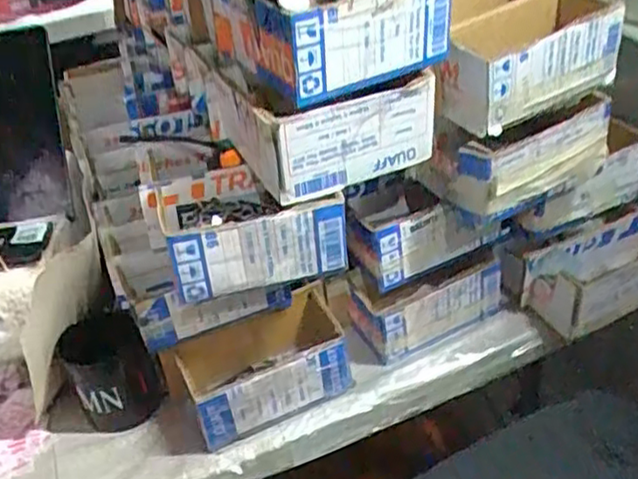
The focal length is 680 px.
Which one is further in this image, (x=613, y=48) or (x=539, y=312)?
(x=539, y=312)

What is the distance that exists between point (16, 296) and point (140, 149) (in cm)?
21.9

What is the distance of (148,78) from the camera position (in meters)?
0.857

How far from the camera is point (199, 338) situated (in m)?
0.704

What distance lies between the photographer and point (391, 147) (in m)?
0.587

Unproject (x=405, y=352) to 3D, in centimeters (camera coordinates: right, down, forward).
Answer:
(9.4, 12.2, 73.1)

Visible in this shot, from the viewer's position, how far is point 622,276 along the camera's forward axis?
0.694 metres

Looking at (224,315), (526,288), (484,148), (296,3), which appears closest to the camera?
(296,3)

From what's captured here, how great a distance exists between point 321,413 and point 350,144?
0.934 feet

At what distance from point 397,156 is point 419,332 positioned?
0.218 metres

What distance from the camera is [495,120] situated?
1.977ft

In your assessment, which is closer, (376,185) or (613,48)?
(613,48)

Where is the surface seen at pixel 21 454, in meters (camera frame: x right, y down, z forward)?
(-0.302, 0.218, 0.689)

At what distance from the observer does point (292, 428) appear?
67.8cm

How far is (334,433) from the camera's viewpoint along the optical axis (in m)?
0.687

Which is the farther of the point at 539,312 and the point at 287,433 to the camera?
the point at 539,312

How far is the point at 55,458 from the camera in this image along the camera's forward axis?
0.679 metres

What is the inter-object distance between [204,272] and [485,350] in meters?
0.331

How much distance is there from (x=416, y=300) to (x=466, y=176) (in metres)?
0.147

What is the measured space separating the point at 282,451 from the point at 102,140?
18.86 inches

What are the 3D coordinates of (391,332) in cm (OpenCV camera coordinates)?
(7.5, 9.5, 69.5)

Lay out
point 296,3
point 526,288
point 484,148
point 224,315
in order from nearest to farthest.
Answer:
point 296,3 → point 484,148 → point 224,315 → point 526,288

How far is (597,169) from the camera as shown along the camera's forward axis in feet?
2.182
